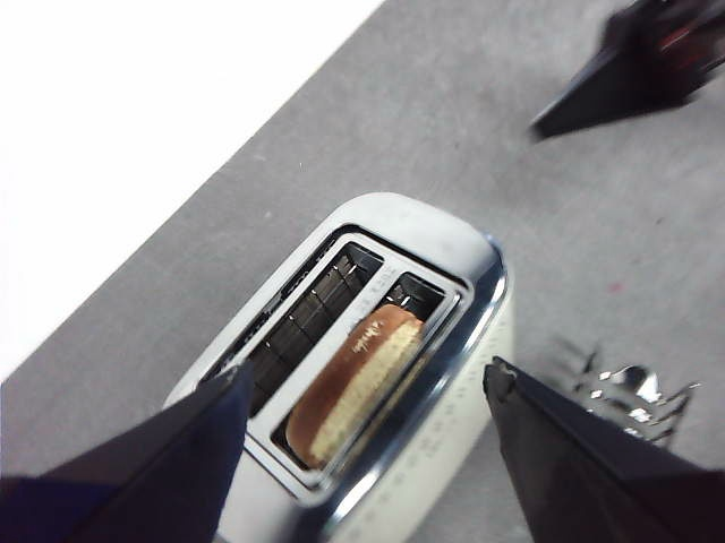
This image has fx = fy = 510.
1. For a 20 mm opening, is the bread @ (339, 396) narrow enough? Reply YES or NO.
NO
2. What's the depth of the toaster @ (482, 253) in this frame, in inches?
13.8 in.
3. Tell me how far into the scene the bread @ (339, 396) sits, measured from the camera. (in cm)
31.4 cm from the camera.
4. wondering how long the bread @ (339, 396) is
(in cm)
Roughly 10.9 cm at its longest.
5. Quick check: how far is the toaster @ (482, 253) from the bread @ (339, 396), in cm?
~13.5 cm
